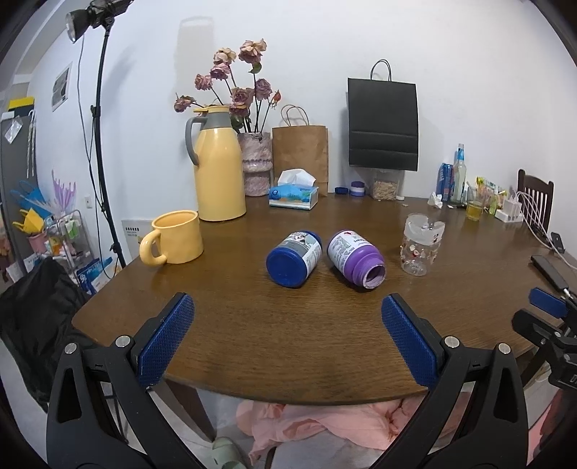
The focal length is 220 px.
Starting at the yellow mug in the picture, which horizontal direction leads away from the purple bottle at (359, 261), right or left?
left

If this photo were mirrored horizontally, would the yellow mug appear to the right or left of the blue-capped jar?
right

